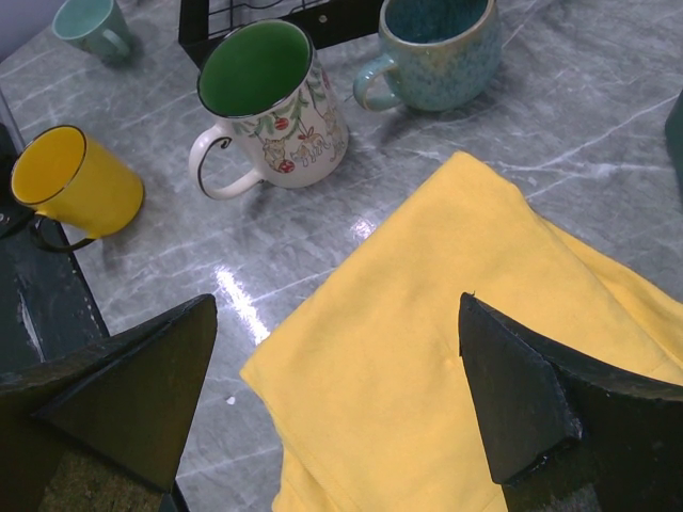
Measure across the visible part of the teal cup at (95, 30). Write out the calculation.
True size ≈ 9.4 cm
Edge pixels: (52, 30), (128, 30)
Size in pixels = 128 - 52 = 76 px
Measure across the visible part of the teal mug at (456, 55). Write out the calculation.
True size ≈ 10.1 cm
Edge pixels: (381, 55), (499, 55)
Size in pixels = 499 - 381 = 118 px
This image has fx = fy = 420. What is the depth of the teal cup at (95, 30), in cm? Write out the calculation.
Depth = focal length · true size / size in pixels = 420 · 9.4 / 76 = 51.9 cm
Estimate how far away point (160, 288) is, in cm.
41.2
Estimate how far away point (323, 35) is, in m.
0.429
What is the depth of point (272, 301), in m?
0.374
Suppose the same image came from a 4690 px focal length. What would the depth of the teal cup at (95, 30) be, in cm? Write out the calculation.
Depth = focal length · true size / size in pixels = 4690 · 9.4 / 76 = 580.1 cm
